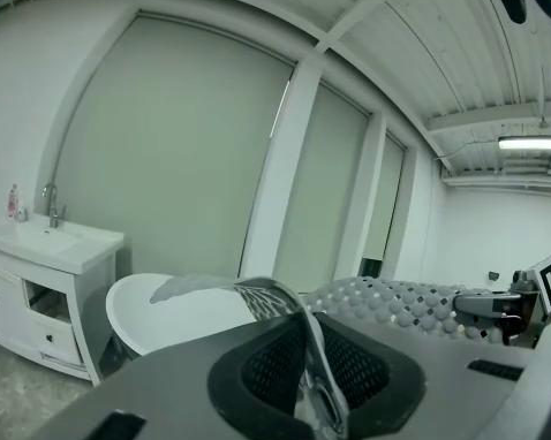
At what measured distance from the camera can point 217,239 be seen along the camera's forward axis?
126.2cm

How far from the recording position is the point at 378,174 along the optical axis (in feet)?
5.096

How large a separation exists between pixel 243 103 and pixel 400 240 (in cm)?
226.9

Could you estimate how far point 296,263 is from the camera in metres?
1.551

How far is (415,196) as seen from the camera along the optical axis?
1847mm

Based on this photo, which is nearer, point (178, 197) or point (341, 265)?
point (178, 197)

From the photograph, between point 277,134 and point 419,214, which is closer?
point 277,134

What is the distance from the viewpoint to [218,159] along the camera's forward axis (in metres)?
1.210

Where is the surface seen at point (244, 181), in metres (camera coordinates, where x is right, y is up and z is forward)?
(-0.229, 0.285, 1.290)

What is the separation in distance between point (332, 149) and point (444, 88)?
4.802 feet

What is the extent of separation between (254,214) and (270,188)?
22.4 cm

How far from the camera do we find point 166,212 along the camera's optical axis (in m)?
1.124

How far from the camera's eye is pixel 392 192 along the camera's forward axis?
6.424 ft

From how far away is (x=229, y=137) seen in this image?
1.219 m

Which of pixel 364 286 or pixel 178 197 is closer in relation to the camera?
pixel 364 286

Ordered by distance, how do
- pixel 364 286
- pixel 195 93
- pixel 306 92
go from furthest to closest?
pixel 306 92 → pixel 195 93 → pixel 364 286

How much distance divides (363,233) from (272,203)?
0.955 meters

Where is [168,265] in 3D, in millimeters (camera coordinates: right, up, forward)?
(-762, -312, 1152)

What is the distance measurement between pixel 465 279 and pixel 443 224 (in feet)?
3.501

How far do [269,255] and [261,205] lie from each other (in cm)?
36.5

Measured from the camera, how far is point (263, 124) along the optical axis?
1.287 m

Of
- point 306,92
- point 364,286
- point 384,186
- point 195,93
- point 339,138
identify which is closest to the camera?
point 364,286

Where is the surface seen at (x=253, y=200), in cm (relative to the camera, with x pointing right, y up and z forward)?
(-17.1, 14.3, 132.4)
